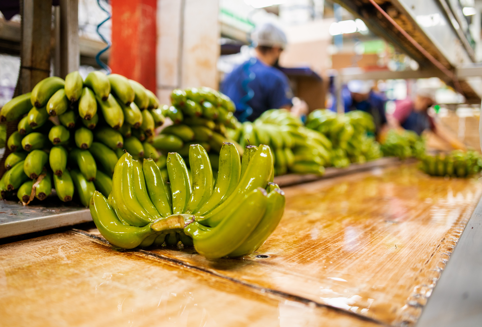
Find the depth of the worker in blue shirt at (260, 77).
A) 443 centimeters
B) 307 centimeters
Answer:
B
What's the distance between the spot at pixel (54, 105) and the worker in blue shirt at (260, 77)?
A) 176 centimeters
B) 313 centimeters
Answer:
A
camera to the spot at pixel (99, 98) distance pls
A) 37 centimeters
B) 18 centimeters
C) 76 centimeters
D) 157 centimeters
Answer:
D
What's the distance from my viewpoint to the spot at pixel (54, 105)?
A) 288 centimeters
B) 79 centimeters
C) 151 centimeters
Answer:
C
Distance of the spot at pixel (132, 112) from the lens?
A) 58 centimeters
B) 96 centimeters
C) 265 centimeters
D) 159 centimeters
Answer:
D
How far is the spot at pixel (20, 144) from me, looking through this camera?
A) 296 centimeters
B) 159 centimeters
Answer:
B
